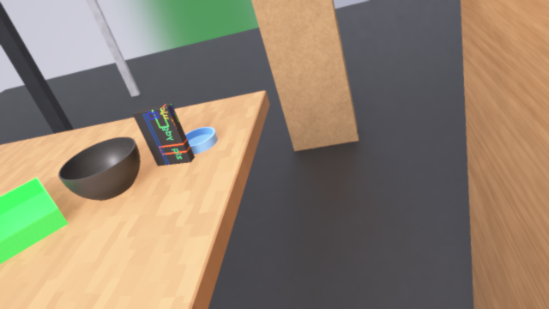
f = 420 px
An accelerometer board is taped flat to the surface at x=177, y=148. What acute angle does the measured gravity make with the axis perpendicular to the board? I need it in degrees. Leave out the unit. 90
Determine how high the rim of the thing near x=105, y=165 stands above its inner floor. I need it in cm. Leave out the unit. 4.1
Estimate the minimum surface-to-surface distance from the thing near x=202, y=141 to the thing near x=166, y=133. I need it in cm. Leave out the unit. 0.9
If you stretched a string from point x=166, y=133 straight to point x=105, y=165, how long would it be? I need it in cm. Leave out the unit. 11.7
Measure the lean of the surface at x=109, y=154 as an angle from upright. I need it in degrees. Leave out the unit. 16
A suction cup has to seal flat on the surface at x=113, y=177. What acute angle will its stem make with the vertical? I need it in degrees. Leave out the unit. 81
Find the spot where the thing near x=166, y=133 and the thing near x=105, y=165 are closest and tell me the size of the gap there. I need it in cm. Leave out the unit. 1.2
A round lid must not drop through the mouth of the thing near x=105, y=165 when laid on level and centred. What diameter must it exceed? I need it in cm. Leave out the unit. 9.9
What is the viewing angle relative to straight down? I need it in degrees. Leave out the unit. 61
